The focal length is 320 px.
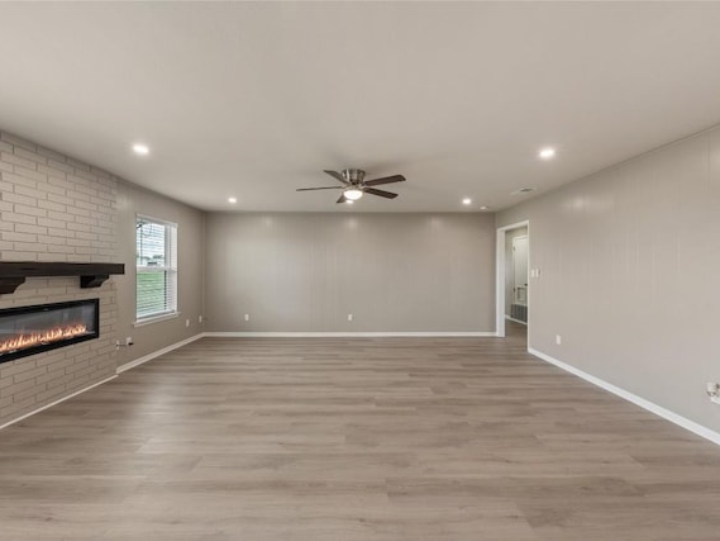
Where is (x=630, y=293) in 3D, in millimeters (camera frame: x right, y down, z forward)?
(2915, 243, 3448)

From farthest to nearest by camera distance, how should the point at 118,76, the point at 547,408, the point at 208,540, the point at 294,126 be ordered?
the point at 547,408
the point at 294,126
the point at 118,76
the point at 208,540

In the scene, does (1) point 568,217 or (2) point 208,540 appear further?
(1) point 568,217

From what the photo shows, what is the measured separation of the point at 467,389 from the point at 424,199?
310cm

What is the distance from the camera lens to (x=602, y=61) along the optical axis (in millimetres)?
1808

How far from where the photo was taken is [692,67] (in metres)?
1.86

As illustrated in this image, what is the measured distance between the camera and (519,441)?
102 inches

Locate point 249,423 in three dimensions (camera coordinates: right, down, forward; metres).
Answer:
(-1.00, 1.39, 2.86)

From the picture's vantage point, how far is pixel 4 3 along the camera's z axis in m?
1.40

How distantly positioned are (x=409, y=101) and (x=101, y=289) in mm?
4105

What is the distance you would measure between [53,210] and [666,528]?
5405 mm

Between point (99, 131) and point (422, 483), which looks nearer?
point (422, 483)

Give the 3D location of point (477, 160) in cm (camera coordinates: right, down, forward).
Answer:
(128, -120, 346)

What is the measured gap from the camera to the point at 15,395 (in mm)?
2811

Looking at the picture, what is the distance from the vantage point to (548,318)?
4930 millimetres

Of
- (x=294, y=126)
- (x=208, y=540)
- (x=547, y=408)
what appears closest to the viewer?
(x=208, y=540)

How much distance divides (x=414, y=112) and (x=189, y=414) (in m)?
3.35

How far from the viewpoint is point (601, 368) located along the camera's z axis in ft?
12.6

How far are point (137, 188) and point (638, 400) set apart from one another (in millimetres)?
6739

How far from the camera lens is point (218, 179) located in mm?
4194

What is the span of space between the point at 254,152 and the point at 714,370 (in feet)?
14.9

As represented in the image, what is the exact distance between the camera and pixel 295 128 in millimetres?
2661

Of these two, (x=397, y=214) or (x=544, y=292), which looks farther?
(x=397, y=214)
